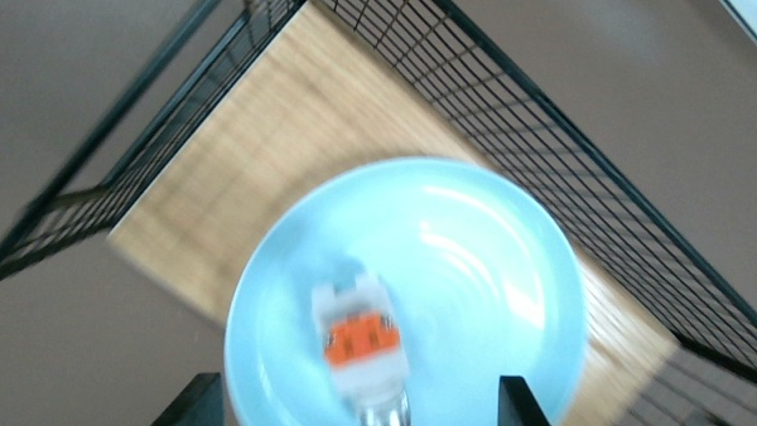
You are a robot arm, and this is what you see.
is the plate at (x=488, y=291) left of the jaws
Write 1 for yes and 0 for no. 0
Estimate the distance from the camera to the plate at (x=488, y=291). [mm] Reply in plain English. 261 mm, roughly.
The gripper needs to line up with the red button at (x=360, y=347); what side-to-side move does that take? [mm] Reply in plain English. About 4 mm left.
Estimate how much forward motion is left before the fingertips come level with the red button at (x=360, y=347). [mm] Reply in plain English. Roughly 57 mm.
